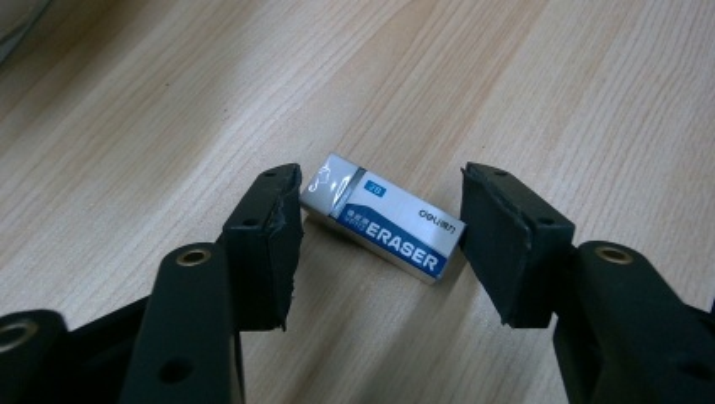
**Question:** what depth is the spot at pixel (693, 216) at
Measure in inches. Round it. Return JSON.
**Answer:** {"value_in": 4}

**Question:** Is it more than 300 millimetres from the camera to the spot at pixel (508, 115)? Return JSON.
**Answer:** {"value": false}

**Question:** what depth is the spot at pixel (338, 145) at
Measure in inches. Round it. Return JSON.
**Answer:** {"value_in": 5}

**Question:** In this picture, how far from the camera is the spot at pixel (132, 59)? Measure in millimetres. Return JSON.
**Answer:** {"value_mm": 127}

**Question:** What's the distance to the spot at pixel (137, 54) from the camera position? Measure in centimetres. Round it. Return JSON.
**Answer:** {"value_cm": 13}

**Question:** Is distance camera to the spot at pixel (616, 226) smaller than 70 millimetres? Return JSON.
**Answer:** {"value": false}

